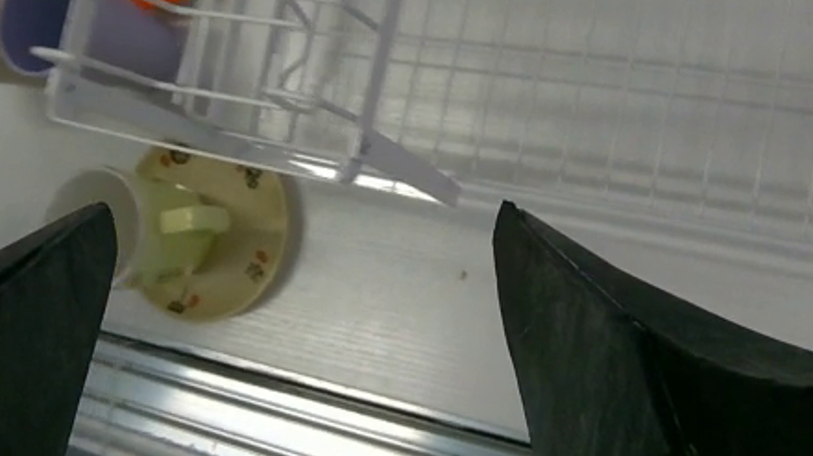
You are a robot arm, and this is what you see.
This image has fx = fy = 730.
[request] If you had to point to where the lavender cup isn't, would you point left or right of centre? Return JSON.
[reply] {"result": "right"}
[request] Would a person facing the camera need to reach to their right to get the saucer at (244, 263)? Return JSON.
[reply] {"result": "yes"}
